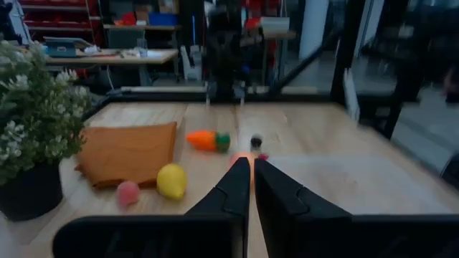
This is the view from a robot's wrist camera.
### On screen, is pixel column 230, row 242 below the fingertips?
Yes

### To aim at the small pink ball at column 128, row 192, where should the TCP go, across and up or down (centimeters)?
Left 15.6 centimetres, down 13.6 centimetres

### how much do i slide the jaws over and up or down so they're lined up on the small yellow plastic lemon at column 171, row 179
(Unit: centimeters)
Left 9.6 centimetres, down 12.1 centimetres

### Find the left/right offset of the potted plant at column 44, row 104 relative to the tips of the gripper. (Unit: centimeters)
Left 21.0 centimetres

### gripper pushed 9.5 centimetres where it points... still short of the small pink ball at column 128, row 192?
Yes

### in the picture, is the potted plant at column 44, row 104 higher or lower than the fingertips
Higher

